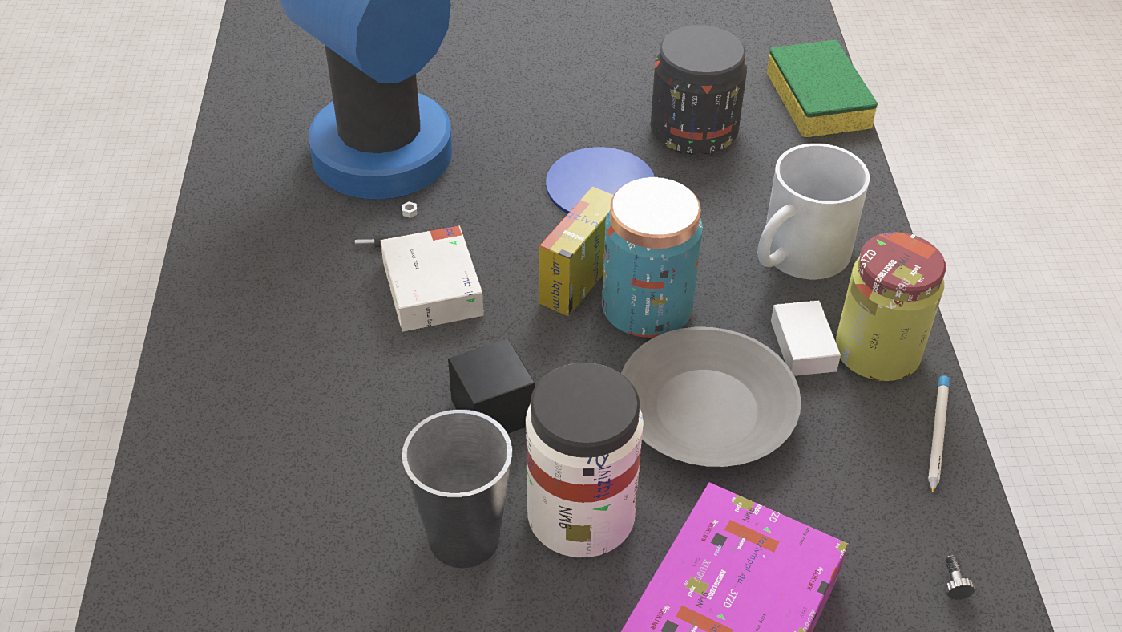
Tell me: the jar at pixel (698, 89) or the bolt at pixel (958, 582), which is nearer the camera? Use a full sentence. Comparing the jar at pixel (698, 89) with the bolt at pixel (958, 582), the nearer to the camera is the bolt.
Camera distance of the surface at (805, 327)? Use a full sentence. The distance between the lens and the surface at (805, 327) is 102.8 cm.
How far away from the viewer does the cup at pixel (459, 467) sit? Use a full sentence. Measured from the camera, the cup at pixel (459, 467) is 89.6 cm away.
